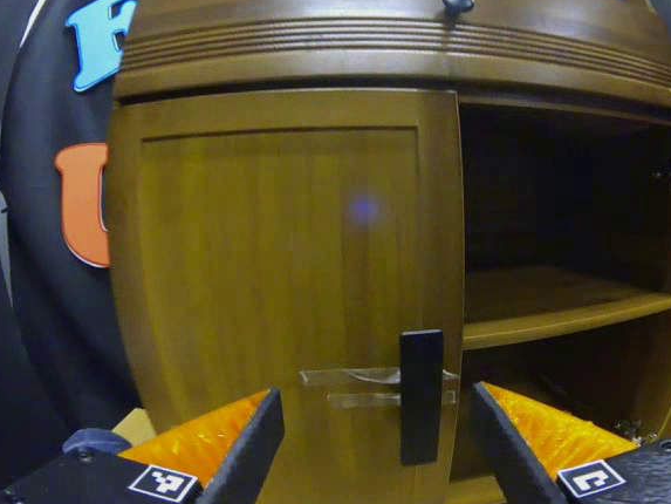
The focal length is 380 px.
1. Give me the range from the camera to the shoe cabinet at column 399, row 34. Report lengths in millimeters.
225 millimeters
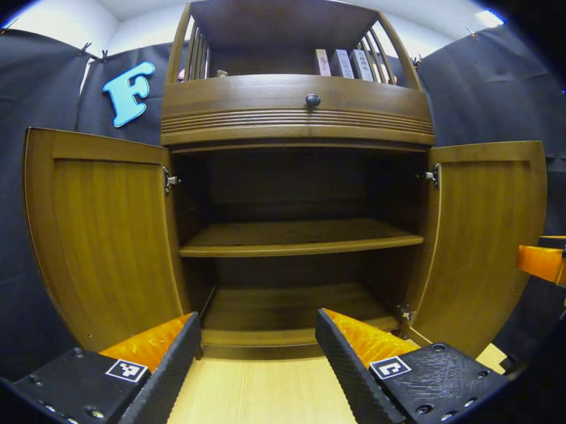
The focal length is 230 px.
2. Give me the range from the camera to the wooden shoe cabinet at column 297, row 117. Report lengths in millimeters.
358 millimeters
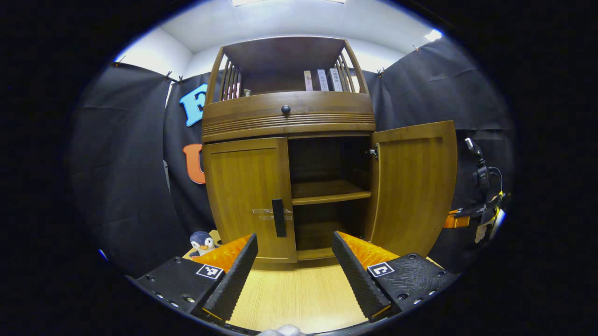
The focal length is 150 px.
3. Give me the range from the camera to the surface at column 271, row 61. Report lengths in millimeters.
559 millimeters
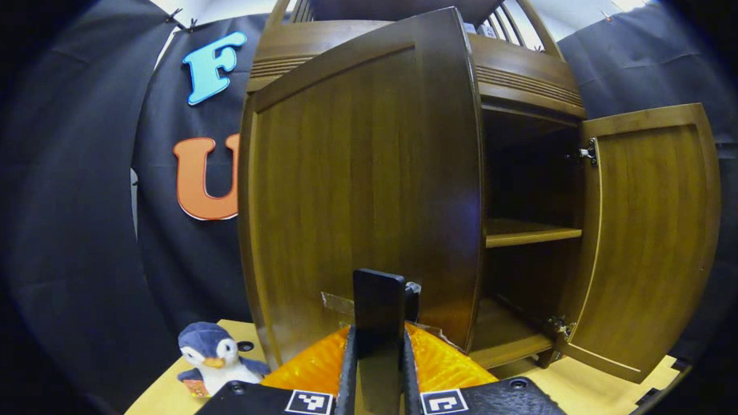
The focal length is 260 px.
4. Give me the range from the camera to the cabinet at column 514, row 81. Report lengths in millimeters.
290 millimeters
